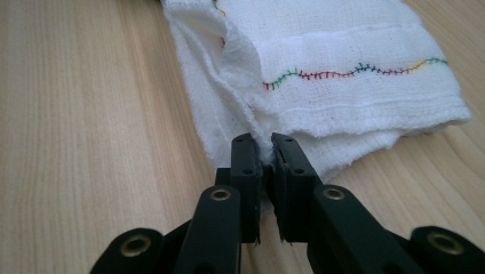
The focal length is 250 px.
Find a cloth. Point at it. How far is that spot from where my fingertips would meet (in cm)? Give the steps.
Where the fingertips would meet: pixel (261, 151), depth ≈ 11.2 cm
Cloth: pixel (324, 71), depth ≈ 11.4 cm
Ahead = object depth − fingertip depth = 11.4 − 11.2 = 0.2 cm
Right of the fingertips ≈ 2.9 cm
Down from the fingertips ≈ -3.7 cm
Straight-line distance = √(ahead² + right² + down²) = √(0.2² + 2.9² + (-3.7)²) = 4.7 cm
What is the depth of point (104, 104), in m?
0.127
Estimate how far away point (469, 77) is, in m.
0.153
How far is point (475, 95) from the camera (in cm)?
14.7
